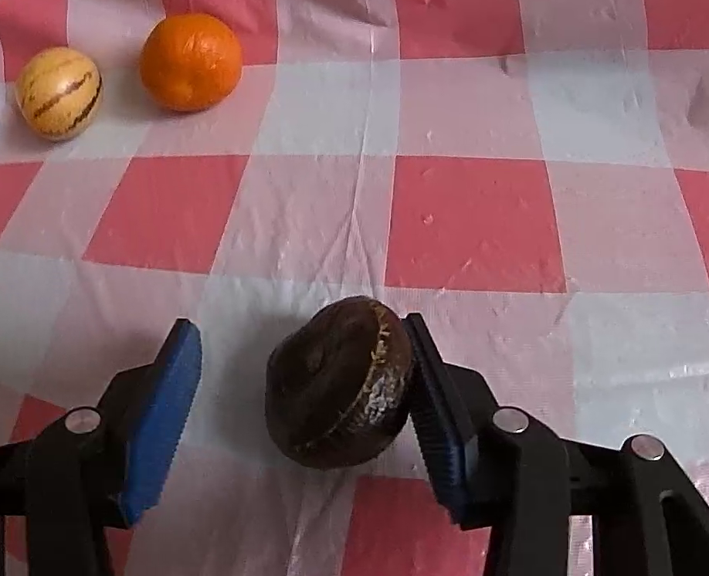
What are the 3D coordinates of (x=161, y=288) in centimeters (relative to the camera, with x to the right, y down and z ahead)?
(-6.4, 0.1, 15.0)

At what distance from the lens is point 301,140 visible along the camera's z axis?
0.179 m

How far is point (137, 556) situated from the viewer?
105 mm

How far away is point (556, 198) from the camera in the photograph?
15.3 centimetres

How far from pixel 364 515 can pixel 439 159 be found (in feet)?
0.398

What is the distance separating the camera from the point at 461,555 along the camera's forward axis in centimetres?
10.2

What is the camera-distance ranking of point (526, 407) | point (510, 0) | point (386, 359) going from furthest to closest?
point (510, 0) > point (526, 407) > point (386, 359)

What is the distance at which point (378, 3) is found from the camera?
0.182 metres

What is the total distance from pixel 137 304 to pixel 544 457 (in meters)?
0.129

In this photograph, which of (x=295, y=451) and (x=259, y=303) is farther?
(x=259, y=303)

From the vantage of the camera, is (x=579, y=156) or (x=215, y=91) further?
(x=215, y=91)

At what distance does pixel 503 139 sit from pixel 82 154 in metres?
0.188

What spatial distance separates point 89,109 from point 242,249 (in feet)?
0.386

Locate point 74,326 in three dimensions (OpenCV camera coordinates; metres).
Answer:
(-0.096, 0.016, 0.144)

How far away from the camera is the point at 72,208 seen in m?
0.174

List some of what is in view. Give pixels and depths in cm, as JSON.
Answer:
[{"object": "striped yellow fruit", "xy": [59, 93], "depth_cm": 17.2}]

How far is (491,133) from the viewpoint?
17.0 cm

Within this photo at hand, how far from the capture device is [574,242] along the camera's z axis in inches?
5.64
